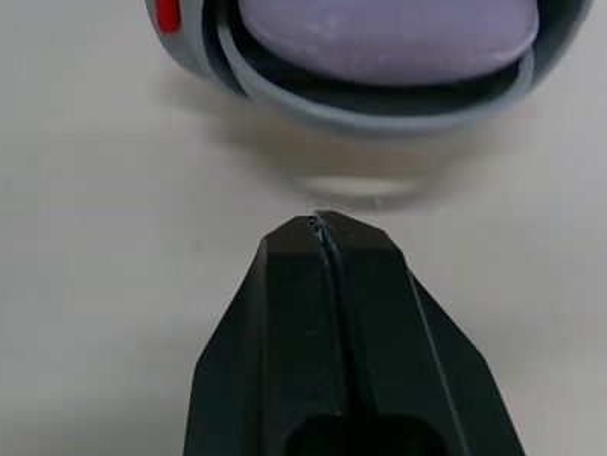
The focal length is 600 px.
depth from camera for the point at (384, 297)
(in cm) 6.8 cm
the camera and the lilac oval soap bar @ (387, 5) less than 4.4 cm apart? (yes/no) no
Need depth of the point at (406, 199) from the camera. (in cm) 12.3 cm
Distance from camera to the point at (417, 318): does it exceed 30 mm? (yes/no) yes
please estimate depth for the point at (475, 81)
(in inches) 4.0 in
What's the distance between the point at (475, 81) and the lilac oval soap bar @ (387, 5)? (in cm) 2.2 cm
